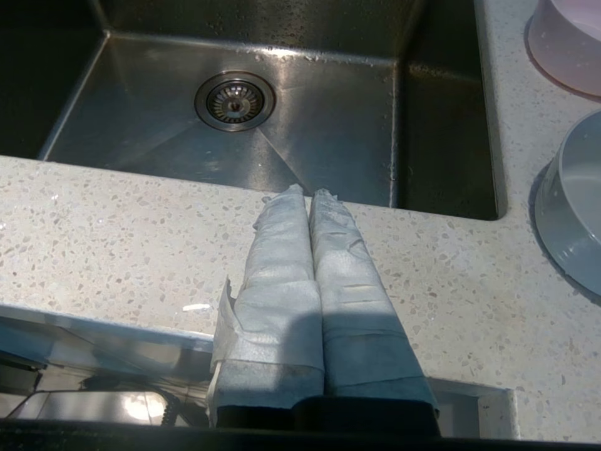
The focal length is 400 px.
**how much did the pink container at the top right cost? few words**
can't tell from the photo

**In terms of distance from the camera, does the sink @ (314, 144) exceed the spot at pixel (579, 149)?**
yes

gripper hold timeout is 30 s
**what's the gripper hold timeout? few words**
30 s

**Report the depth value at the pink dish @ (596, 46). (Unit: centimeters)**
28.0

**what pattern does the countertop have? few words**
small speckles on a pale surface

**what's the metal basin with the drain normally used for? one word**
washing

